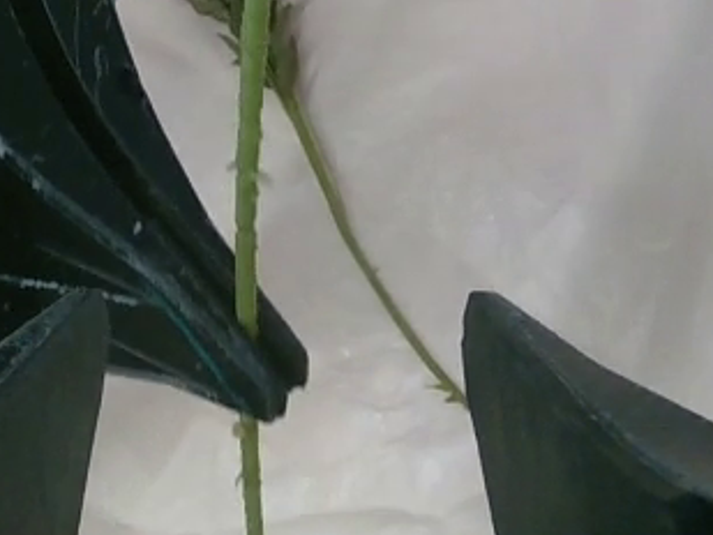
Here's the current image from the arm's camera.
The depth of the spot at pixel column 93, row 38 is 19.6 cm.
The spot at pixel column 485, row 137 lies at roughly 50.5 cm from the camera.
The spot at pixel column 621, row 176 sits 47.5 cm from the camera.
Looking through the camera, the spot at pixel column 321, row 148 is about 54.0 cm away.
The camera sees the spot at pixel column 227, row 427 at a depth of 51.7 cm.
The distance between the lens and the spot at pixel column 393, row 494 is 47.9 cm.
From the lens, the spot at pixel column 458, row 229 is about 50.0 cm away.
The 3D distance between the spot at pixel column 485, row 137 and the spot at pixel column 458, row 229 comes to 5.5 cm.
